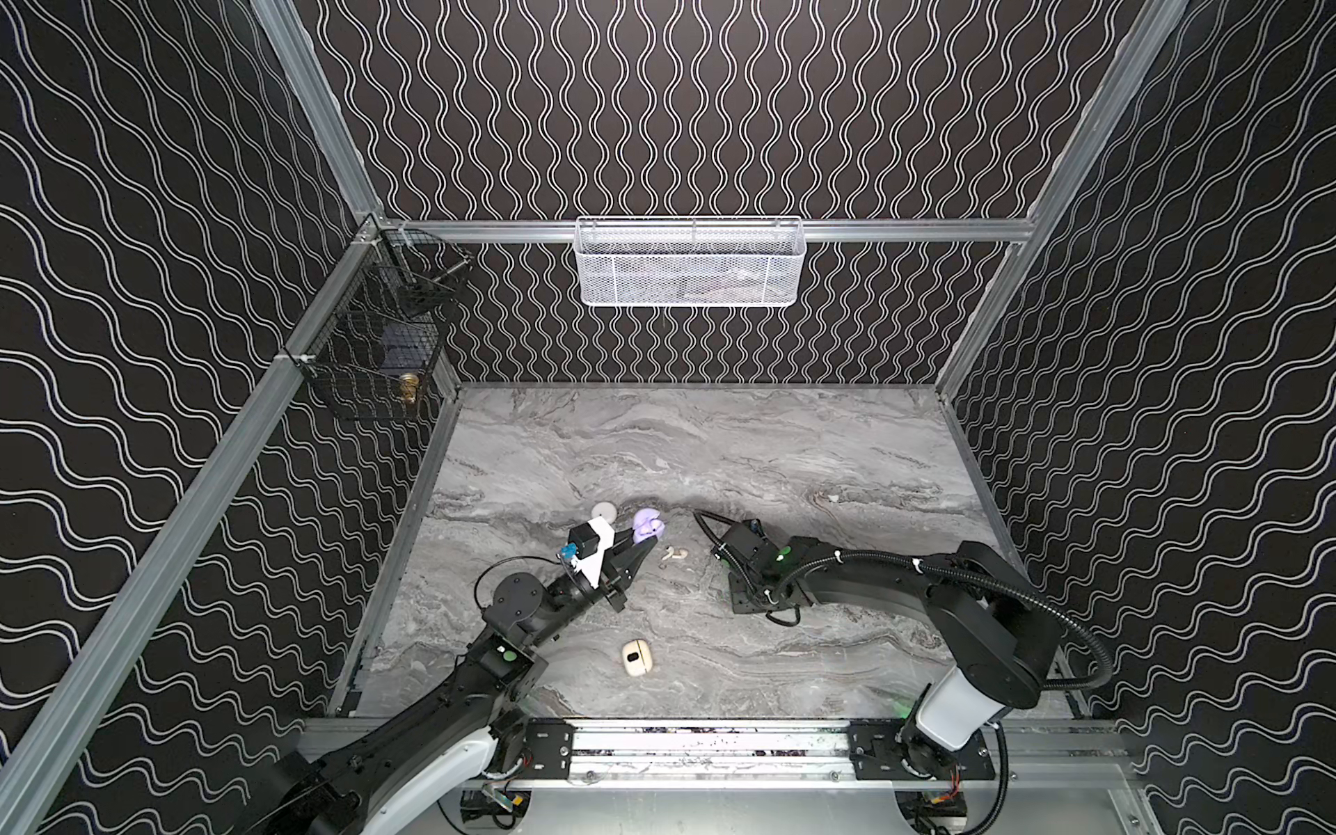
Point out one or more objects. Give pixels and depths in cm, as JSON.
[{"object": "white wire mesh basket", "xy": [671, 262], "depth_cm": 103.9}, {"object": "black wire basket", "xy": [377, 335], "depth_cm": 96.2}, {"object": "small brass object", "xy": [407, 380], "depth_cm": 83.7}, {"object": "aluminium base rail", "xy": [609, 754], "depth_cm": 77.0}]
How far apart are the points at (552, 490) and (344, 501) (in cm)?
35.4
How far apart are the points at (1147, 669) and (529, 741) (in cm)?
87.7
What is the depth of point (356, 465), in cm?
91.0
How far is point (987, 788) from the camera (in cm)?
73.8
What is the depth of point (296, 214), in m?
0.76
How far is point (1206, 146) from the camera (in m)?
0.65
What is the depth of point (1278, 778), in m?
0.56
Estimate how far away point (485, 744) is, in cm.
62.1
